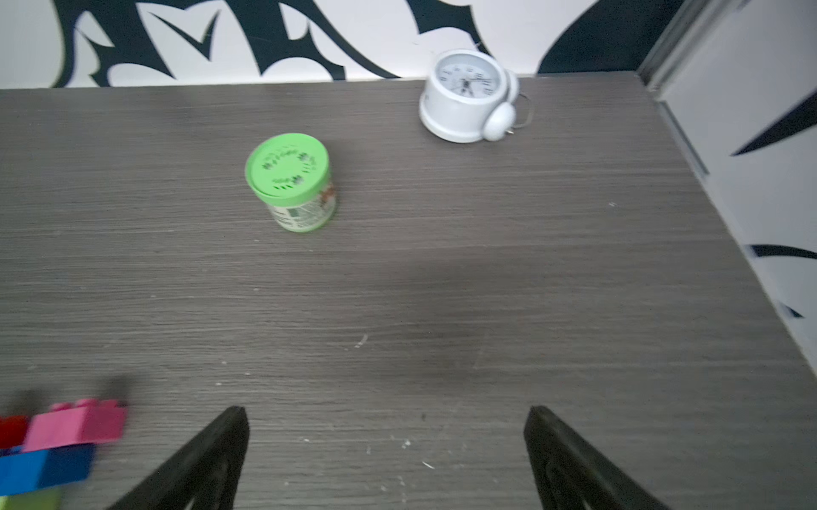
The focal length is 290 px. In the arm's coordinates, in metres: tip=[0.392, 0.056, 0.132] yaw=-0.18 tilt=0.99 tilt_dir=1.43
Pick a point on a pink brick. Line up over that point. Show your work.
Pink brick: at (89, 422)
Where the gripper would land: (408, 427)
Error right in the image: about -0.203 m
Error up in the image: about 0.000 m
Image right, in the arm's axes = (cos(yaw), sin(yaw)) = (cos(-0.18), sin(-0.18)) = (0.984, -0.179)
Image up, in the arm's axes = (-sin(yaw), cos(yaw)) = (0.179, 0.984)
Move = error right * image right + error up * image up = -0.203 * (0.984, -0.179) + 0.000 * (0.179, 0.984) = (-0.200, 0.036) m
New position = tip + move = (0.392, 0.056) + (-0.200, 0.036) = (0.192, 0.092) m
Length of the move = sqrt((-0.200)^2 + 0.036^2) = 0.203 m
Lined up before the move (within 0.02 m)? 0.203 >= 0.02, so no
